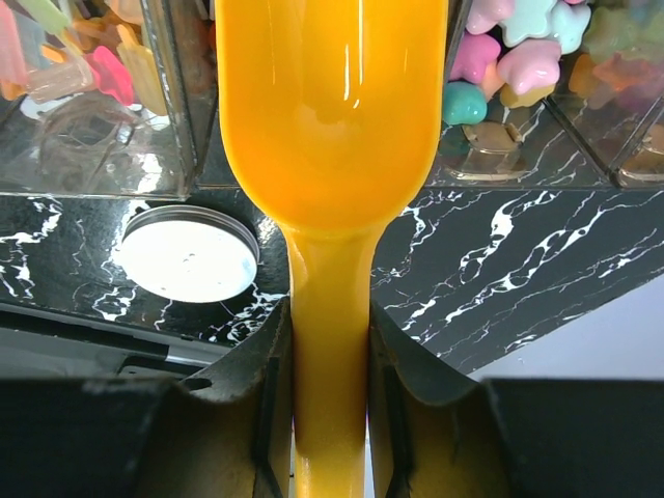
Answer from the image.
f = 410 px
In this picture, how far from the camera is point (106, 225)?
about 24.3 centimetres

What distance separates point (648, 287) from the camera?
about 35.3 centimetres

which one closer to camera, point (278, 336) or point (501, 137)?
point (278, 336)

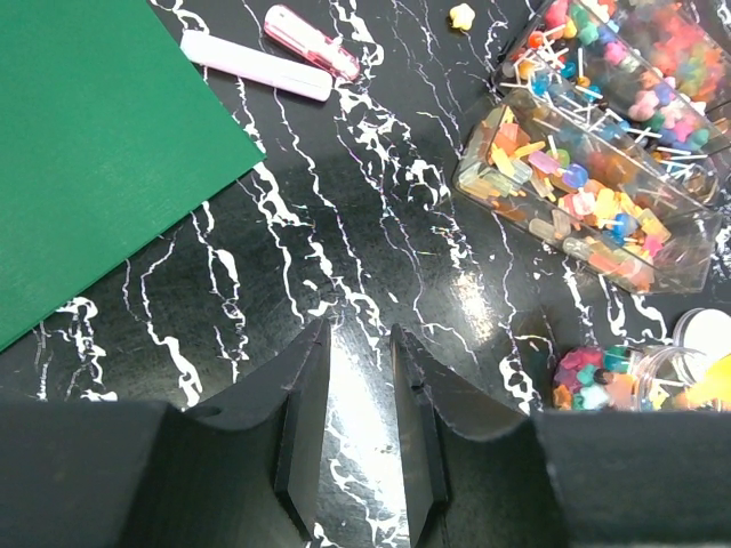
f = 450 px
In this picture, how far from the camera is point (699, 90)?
about 48.2 centimetres

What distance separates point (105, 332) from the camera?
about 30.6 centimetres

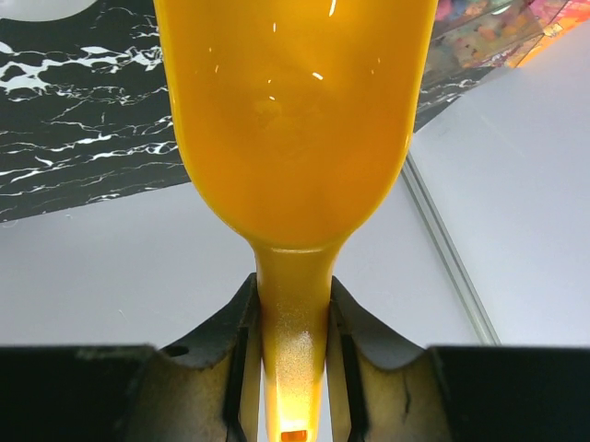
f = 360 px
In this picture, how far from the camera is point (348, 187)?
about 9.7 centimetres

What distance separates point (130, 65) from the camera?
about 27.1 centimetres

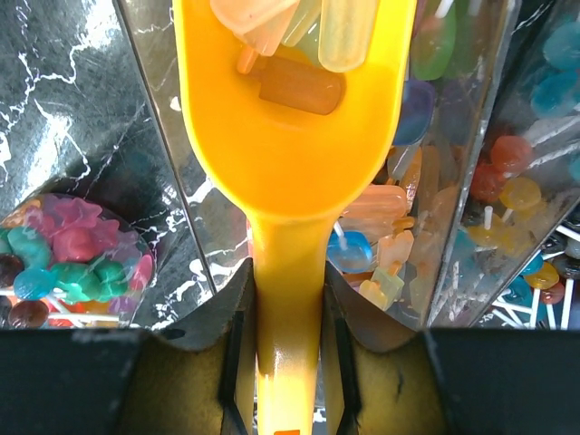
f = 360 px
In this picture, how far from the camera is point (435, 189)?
about 14.0 centimetres

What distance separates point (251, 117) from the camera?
about 11.5 centimetres

